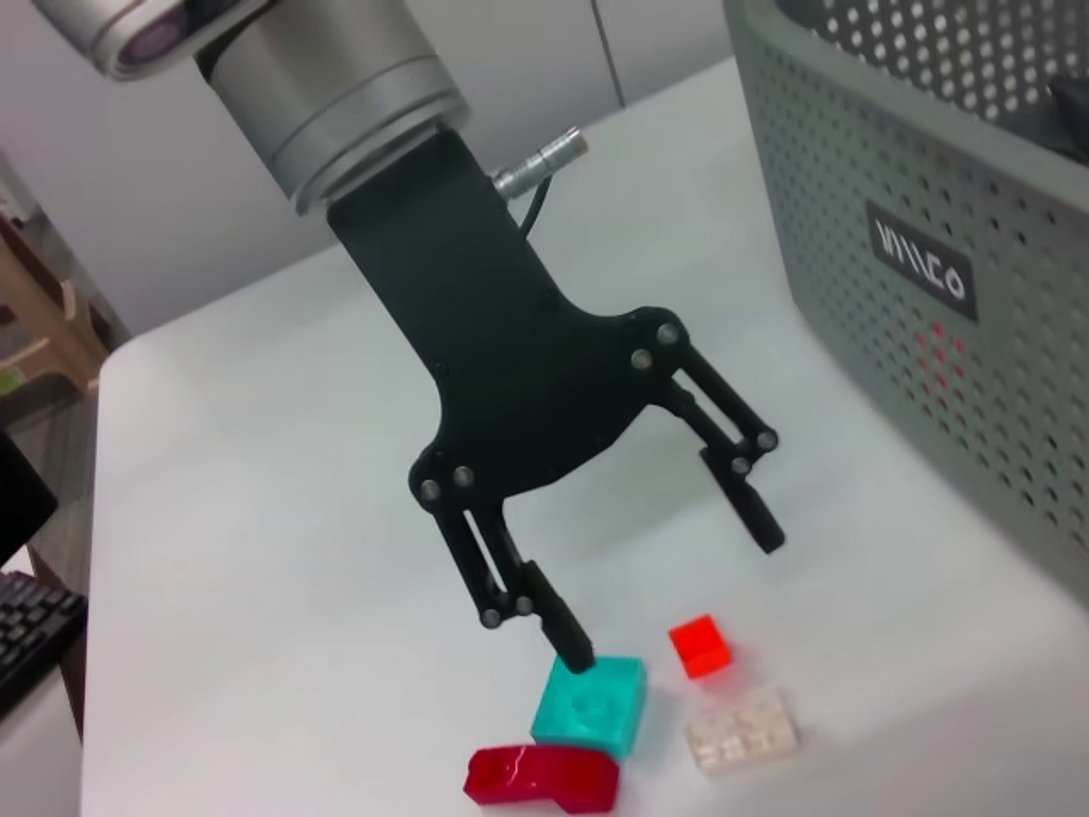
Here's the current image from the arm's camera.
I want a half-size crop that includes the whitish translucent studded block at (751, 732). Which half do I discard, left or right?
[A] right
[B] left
B
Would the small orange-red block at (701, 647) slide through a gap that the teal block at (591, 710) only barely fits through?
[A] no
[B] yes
B
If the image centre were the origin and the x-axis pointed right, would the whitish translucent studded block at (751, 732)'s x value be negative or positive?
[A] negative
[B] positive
B
